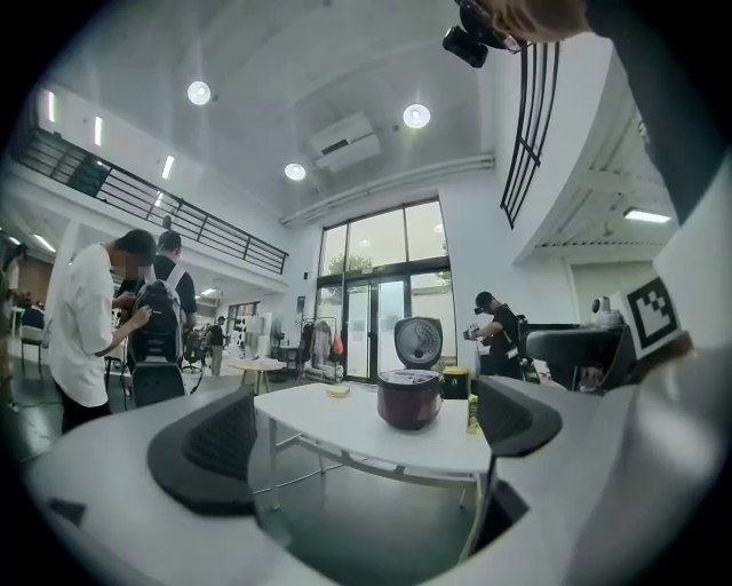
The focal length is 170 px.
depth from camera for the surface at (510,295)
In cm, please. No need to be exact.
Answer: Approximately 256 centimetres
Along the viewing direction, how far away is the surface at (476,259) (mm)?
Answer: Approximately 2995 millimetres
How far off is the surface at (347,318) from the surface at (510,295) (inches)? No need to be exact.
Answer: Approximately 139 inches
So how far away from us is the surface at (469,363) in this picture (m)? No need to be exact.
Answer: Approximately 2.71 metres
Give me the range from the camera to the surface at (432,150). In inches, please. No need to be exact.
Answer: Approximately 133 inches
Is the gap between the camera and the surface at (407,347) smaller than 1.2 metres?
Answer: Yes
